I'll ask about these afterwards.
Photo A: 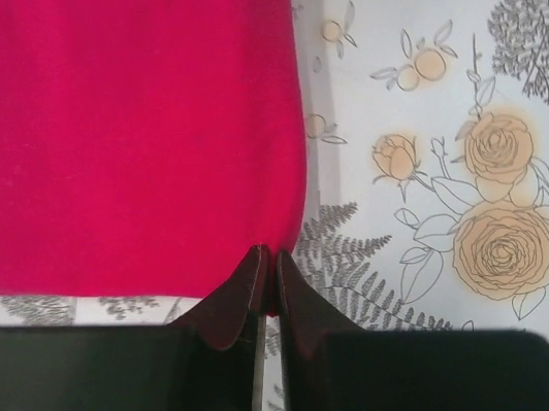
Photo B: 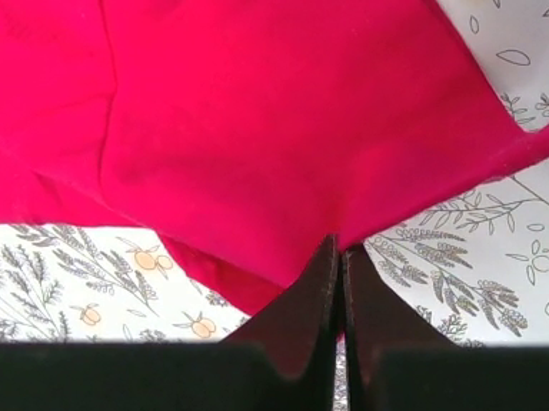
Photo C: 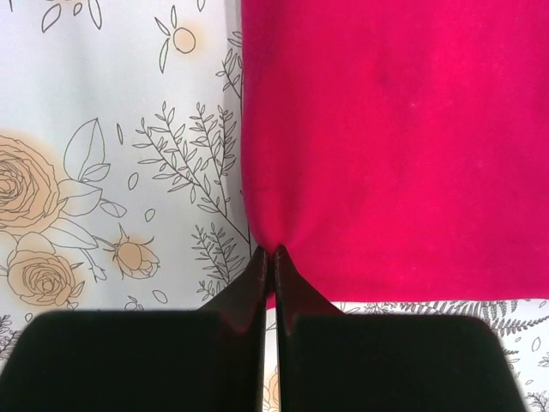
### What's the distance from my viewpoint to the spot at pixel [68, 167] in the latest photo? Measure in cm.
roughly 13.0 cm

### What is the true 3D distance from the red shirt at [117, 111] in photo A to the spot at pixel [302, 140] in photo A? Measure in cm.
roughly 7.7 cm

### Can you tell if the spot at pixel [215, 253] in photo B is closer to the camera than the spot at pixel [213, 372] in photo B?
no

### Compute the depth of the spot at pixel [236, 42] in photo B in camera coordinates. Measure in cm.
roughly 21.4 cm

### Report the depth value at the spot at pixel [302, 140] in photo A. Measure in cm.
roughly 16.3 cm

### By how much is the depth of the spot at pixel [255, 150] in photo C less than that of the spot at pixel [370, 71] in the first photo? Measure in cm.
2.7 cm

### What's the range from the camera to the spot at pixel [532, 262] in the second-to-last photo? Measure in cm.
roughly 22.1 cm

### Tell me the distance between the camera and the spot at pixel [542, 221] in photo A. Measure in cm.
roughly 15.8 cm

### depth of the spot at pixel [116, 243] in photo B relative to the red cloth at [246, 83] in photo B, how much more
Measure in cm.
roughly 7.2 cm

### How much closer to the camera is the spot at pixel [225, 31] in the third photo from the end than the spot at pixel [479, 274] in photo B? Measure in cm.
7.6 cm

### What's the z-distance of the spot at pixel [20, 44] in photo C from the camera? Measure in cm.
roughly 11.5 cm

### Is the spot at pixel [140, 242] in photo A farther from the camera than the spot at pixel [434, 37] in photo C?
yes

